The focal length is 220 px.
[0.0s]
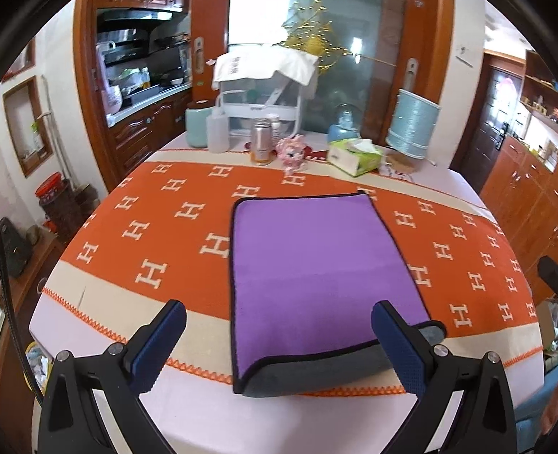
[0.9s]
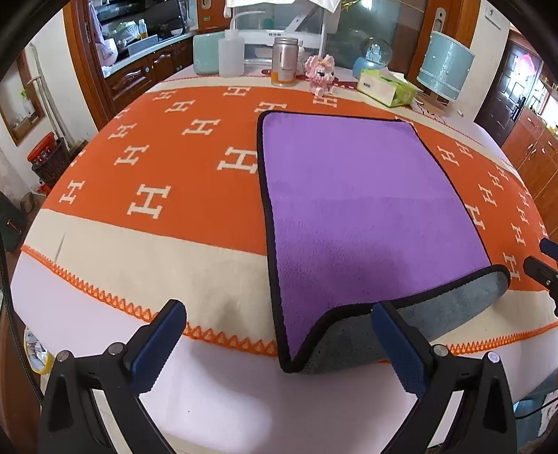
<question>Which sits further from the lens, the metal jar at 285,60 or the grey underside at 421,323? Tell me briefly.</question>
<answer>Farther: the metal jar</answer>
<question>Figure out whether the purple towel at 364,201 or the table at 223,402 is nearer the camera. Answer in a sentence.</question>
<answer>The nearer one is the table.</answer>
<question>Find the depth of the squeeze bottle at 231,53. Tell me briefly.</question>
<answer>Roughly 15.3 inches.</answer>
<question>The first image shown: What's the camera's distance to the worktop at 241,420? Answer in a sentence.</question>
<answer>The camera is 6.7 inches from the worktop at 241,420.</answer>
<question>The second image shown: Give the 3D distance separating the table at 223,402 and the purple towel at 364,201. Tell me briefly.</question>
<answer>roughly 9.0 inches</answer>
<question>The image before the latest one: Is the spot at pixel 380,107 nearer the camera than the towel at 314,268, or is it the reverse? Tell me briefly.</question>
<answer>Looks like the towel at 314,268.</answer>
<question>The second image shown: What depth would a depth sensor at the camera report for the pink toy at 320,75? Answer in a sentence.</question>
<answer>It's roughly 13.9 inches from the lens.</answer>
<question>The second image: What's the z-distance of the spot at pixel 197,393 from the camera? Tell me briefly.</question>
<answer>Roughly 4.8 inches.</answer>
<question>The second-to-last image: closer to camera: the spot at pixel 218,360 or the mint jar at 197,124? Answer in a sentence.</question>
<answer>The spot at pixel 218,360 is closer.</answer>
